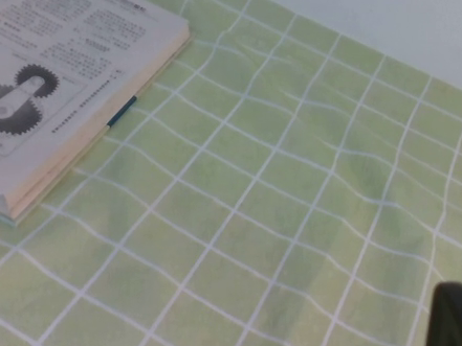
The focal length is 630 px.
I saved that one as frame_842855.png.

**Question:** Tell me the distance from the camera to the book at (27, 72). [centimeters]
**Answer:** about 47.0 centimetres

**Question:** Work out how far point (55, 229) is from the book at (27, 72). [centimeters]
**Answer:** about 13.8 centimetres

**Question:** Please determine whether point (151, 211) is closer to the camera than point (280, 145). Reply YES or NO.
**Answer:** YES

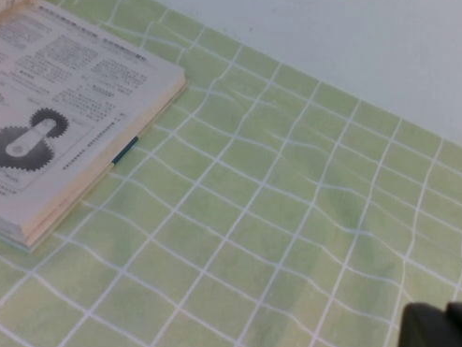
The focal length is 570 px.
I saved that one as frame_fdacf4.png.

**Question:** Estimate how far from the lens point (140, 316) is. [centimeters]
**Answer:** about 37.6 centimetres

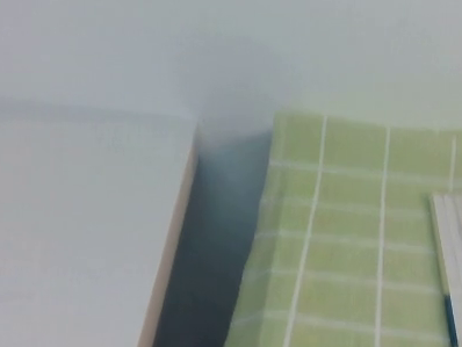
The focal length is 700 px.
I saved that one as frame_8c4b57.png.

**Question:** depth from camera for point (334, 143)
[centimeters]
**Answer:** about 57.4 centimetres

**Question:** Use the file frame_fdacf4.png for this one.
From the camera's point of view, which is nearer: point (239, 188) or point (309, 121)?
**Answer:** point (239, 188)

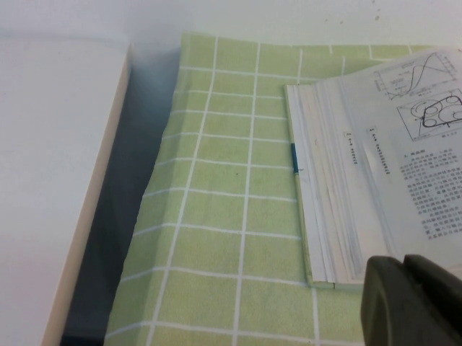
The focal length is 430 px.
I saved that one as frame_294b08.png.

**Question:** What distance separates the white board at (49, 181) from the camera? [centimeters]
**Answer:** about 37.1 centimetres

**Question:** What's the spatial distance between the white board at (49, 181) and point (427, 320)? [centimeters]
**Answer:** about 34.7 centimetres

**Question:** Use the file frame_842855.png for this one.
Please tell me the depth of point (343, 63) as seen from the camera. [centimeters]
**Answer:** about 60.8 centimetres

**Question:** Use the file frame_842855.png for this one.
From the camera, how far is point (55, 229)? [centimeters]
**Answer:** about 39.8 centimetres

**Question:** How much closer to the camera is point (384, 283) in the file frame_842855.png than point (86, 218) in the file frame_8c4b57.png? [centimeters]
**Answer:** 7.4 centimetres

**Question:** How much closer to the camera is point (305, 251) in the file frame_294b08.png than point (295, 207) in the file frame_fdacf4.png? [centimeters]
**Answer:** 18.6 centimetres

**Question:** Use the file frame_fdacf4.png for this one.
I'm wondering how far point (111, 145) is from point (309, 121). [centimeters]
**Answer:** about 22.3 centimetres

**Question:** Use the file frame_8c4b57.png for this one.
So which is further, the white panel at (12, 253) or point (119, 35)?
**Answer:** point (119, 35)

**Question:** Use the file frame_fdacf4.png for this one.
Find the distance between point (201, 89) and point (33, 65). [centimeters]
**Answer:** about 16.2 centimetres

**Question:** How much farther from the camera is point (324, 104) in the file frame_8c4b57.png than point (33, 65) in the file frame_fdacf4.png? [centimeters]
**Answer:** 9.1 centimetres

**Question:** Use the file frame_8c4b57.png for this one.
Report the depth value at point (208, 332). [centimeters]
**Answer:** about 77.3 centimetres

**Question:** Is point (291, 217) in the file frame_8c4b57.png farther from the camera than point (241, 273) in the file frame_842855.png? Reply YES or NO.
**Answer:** YES

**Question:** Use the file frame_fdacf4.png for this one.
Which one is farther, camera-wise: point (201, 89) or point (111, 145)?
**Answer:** point (201, 89)

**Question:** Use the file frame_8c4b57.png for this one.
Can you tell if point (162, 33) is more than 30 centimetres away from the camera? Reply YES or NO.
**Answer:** YES

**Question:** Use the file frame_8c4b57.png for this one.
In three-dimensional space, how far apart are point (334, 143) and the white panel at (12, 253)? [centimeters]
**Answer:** about 26.3 centimetres

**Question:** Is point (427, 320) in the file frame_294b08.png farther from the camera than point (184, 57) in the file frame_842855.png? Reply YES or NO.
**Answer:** NO

